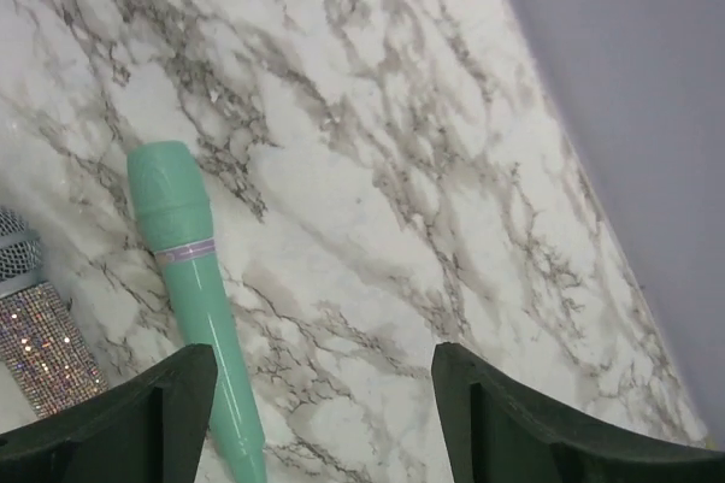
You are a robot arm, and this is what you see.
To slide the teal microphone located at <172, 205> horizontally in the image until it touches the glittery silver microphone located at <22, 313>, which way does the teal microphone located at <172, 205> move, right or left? Left.
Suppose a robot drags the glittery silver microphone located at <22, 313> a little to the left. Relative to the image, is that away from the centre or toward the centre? Away from the centre.
